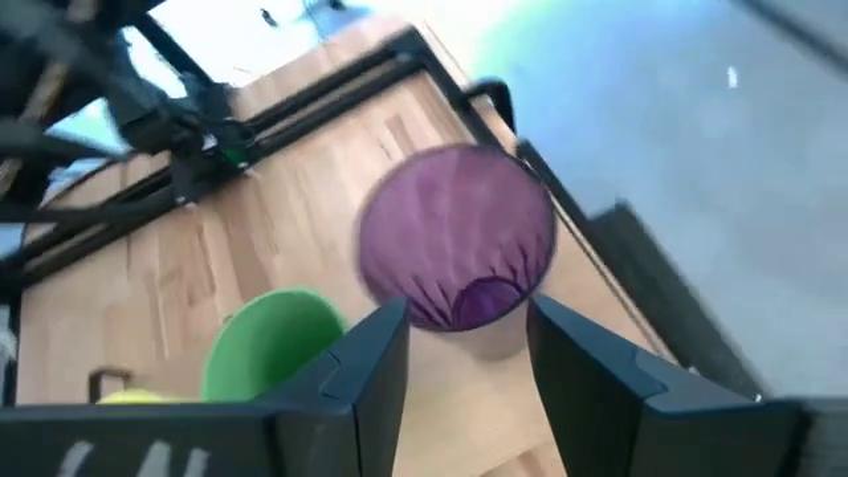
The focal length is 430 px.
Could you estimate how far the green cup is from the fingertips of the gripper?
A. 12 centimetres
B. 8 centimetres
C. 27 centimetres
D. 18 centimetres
D. 18 centimetres
